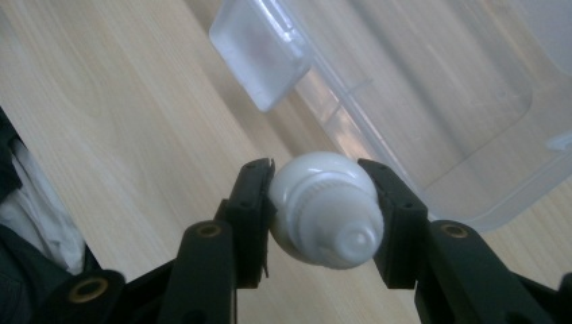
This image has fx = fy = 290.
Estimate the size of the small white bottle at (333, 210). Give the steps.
Physical size ~ 2.7 cm
Endpoints: (277, 210), (379, 210)
Size in pixels = 379 - 277 = 102 px
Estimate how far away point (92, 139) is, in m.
0.24
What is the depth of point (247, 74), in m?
0.19
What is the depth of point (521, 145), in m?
0.25
